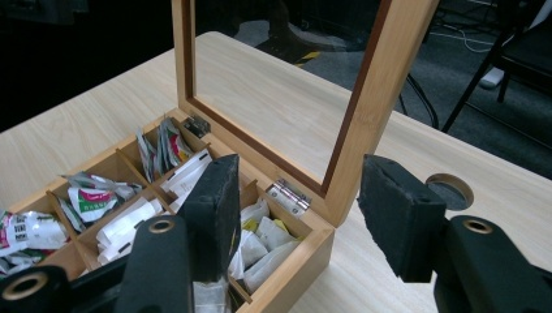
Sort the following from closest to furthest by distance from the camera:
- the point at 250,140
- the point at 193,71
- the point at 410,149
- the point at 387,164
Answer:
the point at 387,164 < the point at 250,140 < the point at 193,71 < the point at 410,149

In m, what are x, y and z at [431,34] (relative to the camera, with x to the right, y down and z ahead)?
(0.976, -0.759, 1.755)

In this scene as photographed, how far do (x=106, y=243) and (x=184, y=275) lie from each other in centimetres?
23.1

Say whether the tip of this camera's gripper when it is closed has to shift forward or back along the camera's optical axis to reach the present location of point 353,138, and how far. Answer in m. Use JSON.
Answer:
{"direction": "forward", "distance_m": 0.069}

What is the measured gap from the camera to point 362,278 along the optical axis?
0.865 feet

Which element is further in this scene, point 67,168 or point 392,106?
point 67,168

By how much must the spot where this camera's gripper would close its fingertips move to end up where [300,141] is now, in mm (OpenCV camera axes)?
(11, -18, 118)

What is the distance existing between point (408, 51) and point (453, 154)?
0.866ft

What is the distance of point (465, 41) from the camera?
66.19 inches

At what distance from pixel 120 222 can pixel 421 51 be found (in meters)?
1.838

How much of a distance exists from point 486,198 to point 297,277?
0.240m

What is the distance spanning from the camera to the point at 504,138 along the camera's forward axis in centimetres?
117.4

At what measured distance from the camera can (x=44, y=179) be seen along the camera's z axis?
37.4 cm

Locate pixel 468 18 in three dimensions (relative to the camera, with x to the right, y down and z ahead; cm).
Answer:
(125.3, -89.1, 182.4)

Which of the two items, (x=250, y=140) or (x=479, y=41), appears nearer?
(x=250, y=140)

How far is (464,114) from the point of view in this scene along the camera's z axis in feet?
4.210

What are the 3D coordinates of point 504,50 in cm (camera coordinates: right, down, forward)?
(71.9, -33.2, 88.1)

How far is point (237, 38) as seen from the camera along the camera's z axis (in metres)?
0.238

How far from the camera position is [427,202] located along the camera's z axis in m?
0.065

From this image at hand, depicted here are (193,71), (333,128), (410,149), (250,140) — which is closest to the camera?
(333,128)

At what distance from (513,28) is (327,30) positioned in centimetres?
104.9

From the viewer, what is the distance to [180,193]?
0.272 meters

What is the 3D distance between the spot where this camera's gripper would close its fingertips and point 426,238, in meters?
0.054

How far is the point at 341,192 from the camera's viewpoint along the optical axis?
0.204 m

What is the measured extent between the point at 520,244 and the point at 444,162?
4.33 inches

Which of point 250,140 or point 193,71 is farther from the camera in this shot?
point 193,71

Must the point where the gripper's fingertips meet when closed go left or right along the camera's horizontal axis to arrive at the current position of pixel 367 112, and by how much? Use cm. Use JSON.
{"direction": "right", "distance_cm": 4.6}
